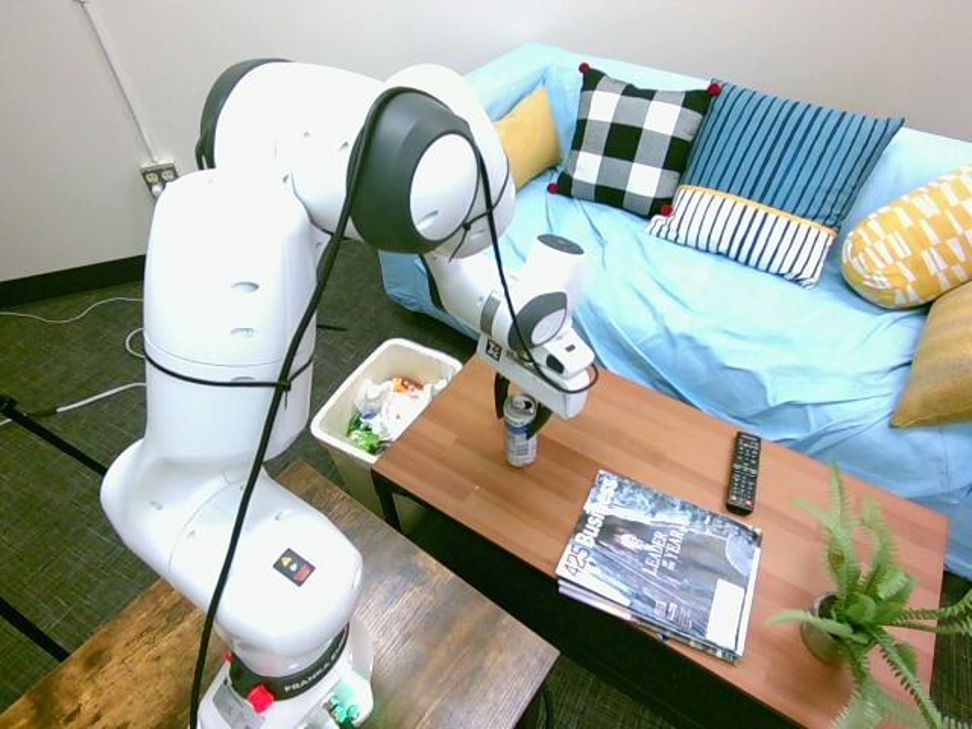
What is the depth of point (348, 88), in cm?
39.3
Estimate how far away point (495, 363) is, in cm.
97.2
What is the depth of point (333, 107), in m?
0.38
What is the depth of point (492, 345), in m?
0.96
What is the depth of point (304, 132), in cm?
38.6
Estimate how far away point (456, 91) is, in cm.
46.9
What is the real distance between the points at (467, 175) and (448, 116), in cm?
3.9
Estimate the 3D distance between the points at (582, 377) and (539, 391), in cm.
7.6
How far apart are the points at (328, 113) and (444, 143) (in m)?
0.08
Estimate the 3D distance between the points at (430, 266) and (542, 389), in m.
0.28
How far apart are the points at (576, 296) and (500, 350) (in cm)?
17.3
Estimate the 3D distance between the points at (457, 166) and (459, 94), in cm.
12.6
